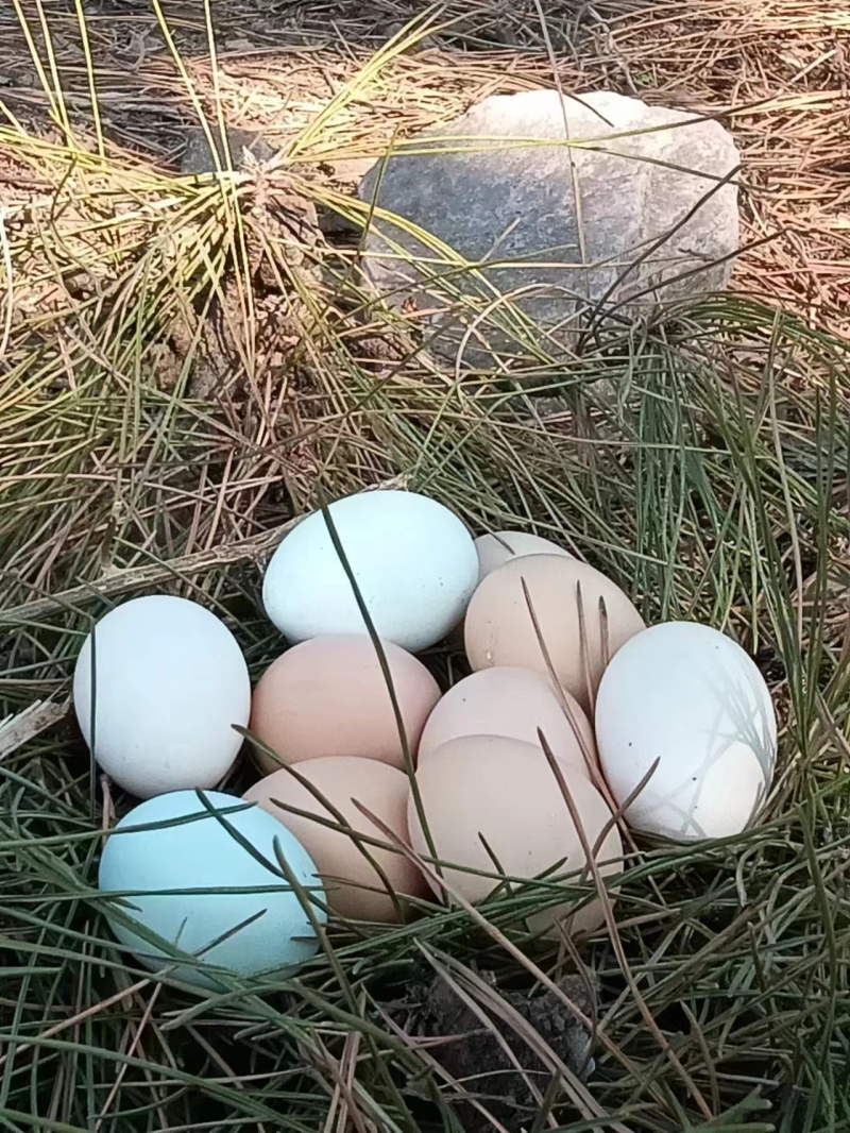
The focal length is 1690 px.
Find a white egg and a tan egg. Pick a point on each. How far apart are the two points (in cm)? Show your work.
White egg: pixel (686, 731), depth ~ 44.3 cm
Tan egg: pixel (508, 819), depth ~ 41.4 cm
Gap across the image ~ 5.2 cm
Depth gap = 44.3 - 41.4 = 2.9 cm
Total distance = sqrt(gap across the image**2 + depth gap**2) = sqrt(5.2**2 + 2.9**2) = 6.0 cm
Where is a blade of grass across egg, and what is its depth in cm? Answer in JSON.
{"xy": [617, 944], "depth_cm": 37.2}
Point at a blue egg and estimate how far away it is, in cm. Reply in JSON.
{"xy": [220, 881], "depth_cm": 40.8}
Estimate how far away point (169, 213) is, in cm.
63.1
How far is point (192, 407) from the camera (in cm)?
58.3
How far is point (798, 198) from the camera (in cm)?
74.6
